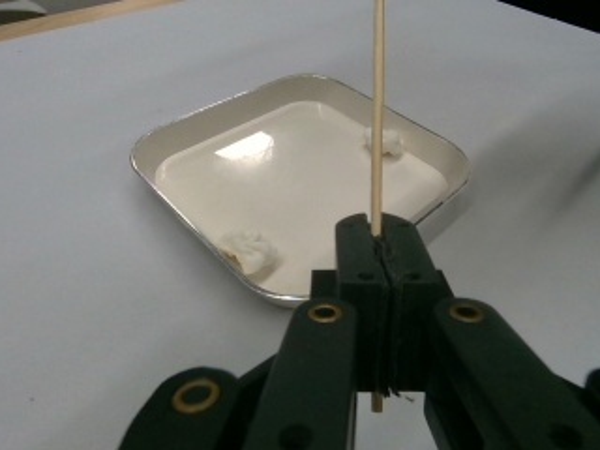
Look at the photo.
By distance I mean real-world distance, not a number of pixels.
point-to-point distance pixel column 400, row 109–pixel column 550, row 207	12.6 cm
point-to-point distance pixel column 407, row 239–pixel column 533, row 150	22.4 cm
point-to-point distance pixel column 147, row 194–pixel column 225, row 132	6.7 cm
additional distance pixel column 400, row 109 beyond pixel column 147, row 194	6.6 cm
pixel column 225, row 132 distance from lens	26.9 cm
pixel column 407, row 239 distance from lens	9.2 cm
